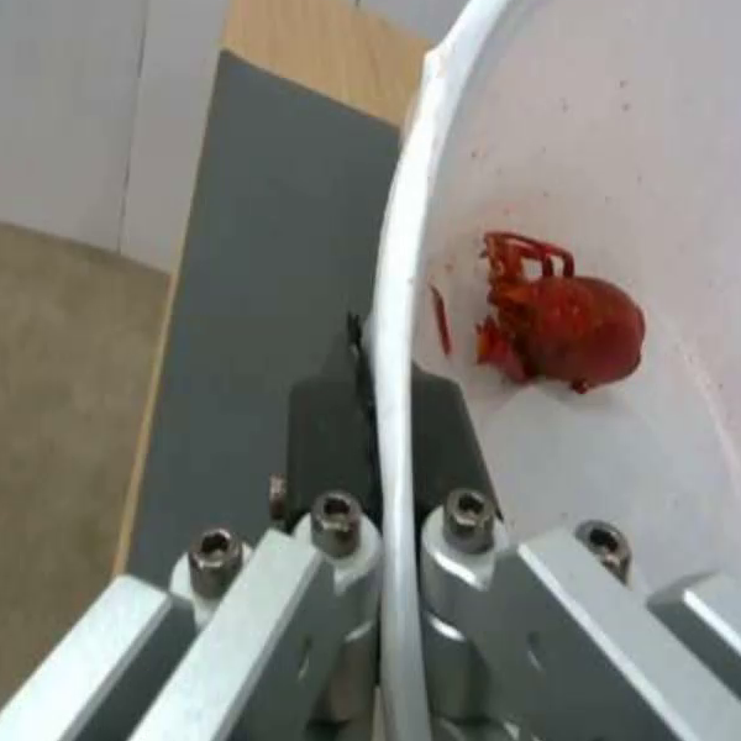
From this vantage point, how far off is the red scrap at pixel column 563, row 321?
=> 191 mm
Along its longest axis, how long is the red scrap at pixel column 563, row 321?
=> 52 mm
